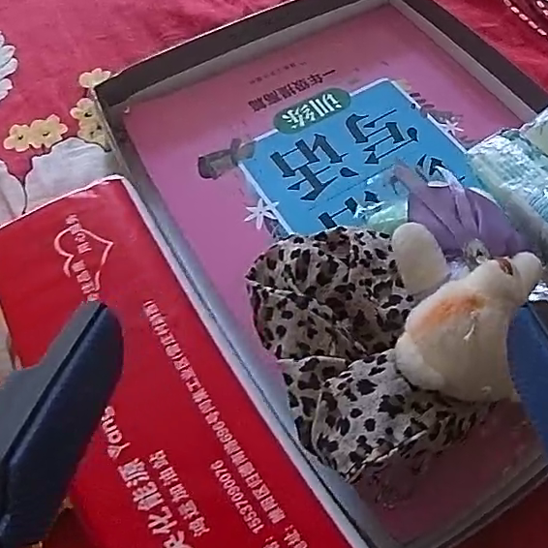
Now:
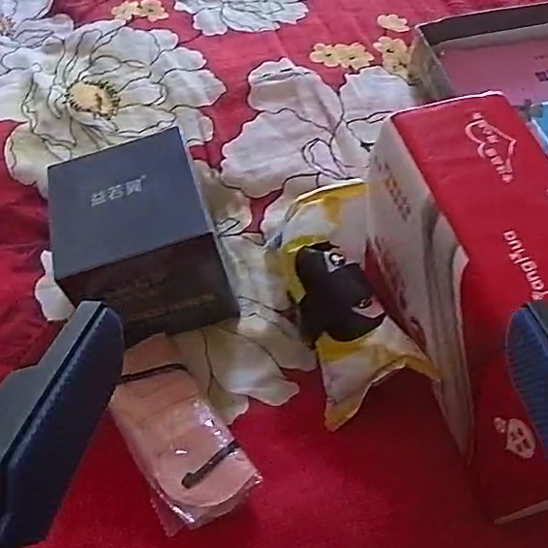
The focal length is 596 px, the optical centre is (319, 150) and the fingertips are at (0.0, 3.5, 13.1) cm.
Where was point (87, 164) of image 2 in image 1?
out of view
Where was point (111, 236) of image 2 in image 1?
out of view
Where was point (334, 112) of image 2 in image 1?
[16, 207]
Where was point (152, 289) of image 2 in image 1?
out of view
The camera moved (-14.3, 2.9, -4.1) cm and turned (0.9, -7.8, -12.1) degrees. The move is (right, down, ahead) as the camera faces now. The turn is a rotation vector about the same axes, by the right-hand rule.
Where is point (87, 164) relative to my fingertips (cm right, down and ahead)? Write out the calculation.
Same point in image 1: out of view, so can't triangulate
Depth ≈ 27.9 cm
Right of the camera ≈ -11.5 cm
Down from the camera ≈ 0.7 cm
From the fingertips = (right, down, depth) - fingertips = (-11.5, 0.7, 27.9) - (0.0, 3.5, 13.1) = (-11.5, -2.8, 14.8) cm
Would the fingertips close on that exact spot? no
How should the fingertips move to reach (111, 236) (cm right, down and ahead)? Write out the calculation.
Same point in image 1: out of view, so can't triangulate
Depth ≈ 24.8 cm
Right of the camera ≈ -9.1 cm
Down from the camera ≈ 3.8 cm
From the fingertips = (right, down, depth) - fingertips = (-9.1, 3.8, 24.8) - (0.0, 3.5, 13.1) = (-9.1, 0.3, 11.7) cm
Would the fingertips close on that exact spot? no
